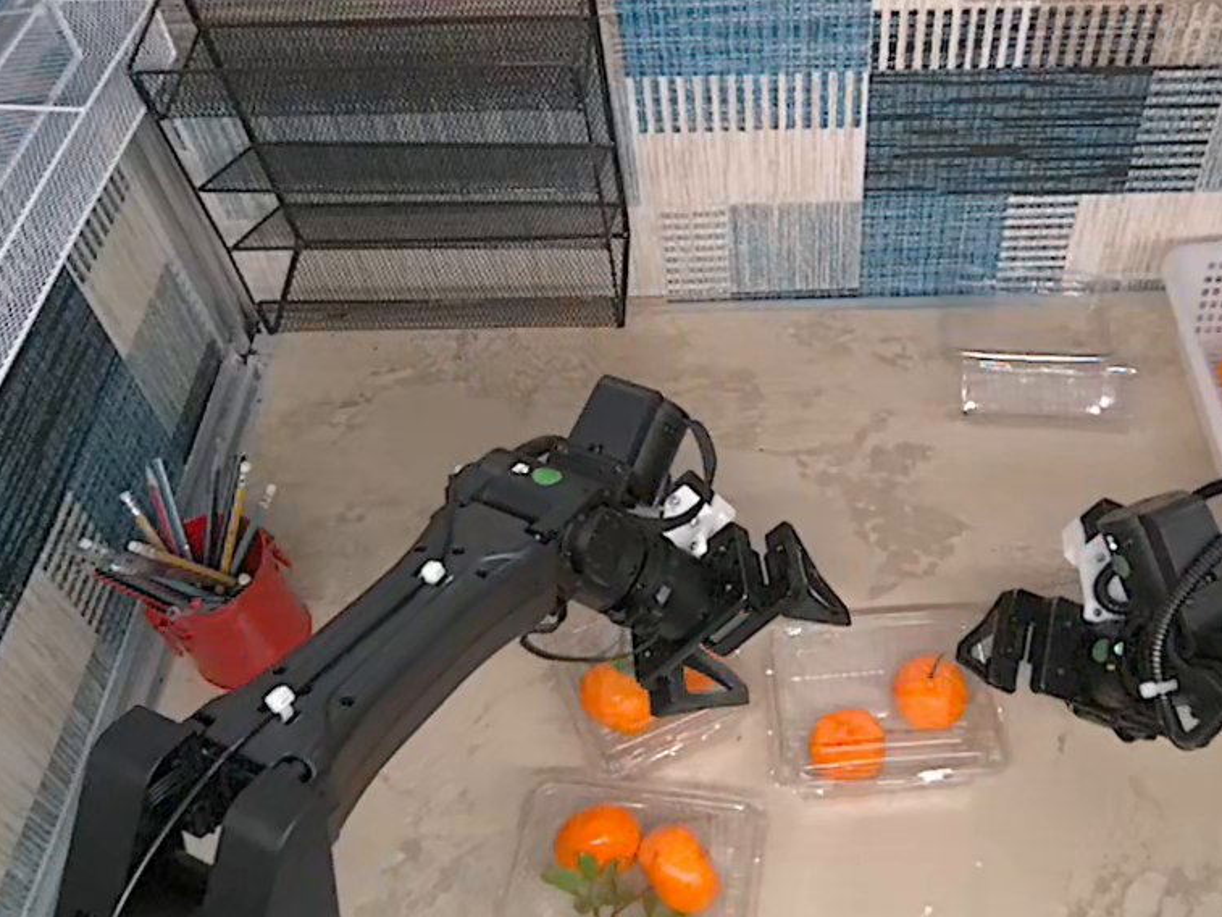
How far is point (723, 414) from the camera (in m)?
1.14
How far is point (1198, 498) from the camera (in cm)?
71.1
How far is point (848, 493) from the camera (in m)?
1.09
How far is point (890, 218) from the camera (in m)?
1.20
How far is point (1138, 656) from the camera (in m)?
0.75
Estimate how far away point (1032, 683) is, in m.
0.79
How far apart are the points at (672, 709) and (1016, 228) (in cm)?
65.3
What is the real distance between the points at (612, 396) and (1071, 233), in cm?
67.0
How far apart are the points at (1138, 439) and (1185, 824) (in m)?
0.35
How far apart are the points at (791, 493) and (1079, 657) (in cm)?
37.0
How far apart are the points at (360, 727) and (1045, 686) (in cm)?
45.0
